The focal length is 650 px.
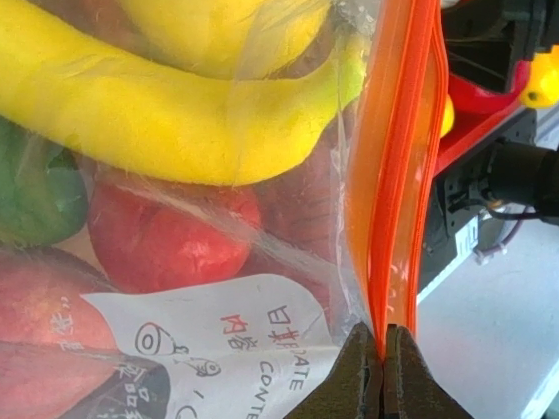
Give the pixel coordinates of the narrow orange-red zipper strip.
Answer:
[402,148]

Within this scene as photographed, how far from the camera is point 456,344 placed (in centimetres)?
71.5

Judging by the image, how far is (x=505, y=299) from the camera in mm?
791

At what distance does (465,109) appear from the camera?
0.475 metres

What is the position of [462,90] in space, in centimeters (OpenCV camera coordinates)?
(13.0, -8.4, 45.3)

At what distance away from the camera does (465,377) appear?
0.757 meters

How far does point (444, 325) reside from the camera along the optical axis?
0.683 m

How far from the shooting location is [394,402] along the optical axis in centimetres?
9.3

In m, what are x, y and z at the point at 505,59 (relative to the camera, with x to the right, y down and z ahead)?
(0.115, -0.077, 0.323)

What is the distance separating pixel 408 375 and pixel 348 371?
10 millimetres

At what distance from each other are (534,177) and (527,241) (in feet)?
0.689

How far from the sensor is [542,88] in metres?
0.482

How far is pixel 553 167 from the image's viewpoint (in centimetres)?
59.7

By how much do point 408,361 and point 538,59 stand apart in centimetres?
42.9

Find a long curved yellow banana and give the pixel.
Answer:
[68, 58]
